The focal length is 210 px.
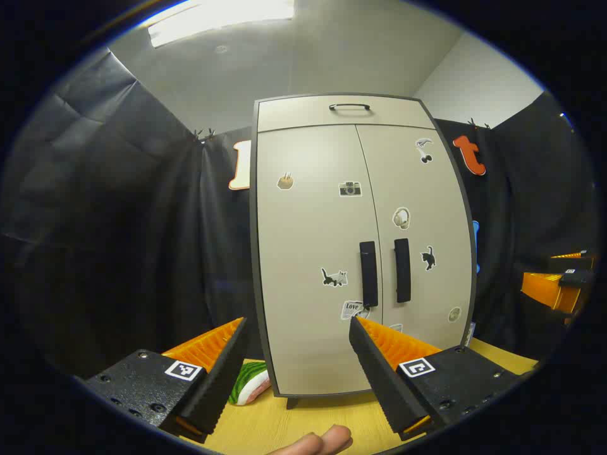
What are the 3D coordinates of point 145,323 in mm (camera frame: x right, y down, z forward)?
(-513, 355, 436)

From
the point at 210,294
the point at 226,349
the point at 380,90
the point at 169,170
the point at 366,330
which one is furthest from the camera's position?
the point at 380,90

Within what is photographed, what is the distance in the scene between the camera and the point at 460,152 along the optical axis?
0.735m

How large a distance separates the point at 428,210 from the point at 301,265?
1.027 ft

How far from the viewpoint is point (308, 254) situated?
398mm

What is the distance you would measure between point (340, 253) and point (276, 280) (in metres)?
0.142

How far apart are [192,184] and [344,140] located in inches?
30.27

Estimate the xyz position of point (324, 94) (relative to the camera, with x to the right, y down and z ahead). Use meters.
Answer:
(0.066, -0.458, 0.486)

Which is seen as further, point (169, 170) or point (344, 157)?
point (169, 170)

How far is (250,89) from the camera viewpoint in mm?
1579

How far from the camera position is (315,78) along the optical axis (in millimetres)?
1510

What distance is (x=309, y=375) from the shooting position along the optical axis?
1.173ft

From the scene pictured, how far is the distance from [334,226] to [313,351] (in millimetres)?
316

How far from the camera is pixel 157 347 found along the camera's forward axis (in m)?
0.444

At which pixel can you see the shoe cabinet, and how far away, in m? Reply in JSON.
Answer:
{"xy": [310, 354], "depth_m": 0.366}

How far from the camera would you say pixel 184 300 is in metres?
0.683

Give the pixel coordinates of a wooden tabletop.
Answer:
(285, 430)

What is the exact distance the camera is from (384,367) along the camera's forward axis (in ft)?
0.231

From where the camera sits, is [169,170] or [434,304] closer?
[434,304]
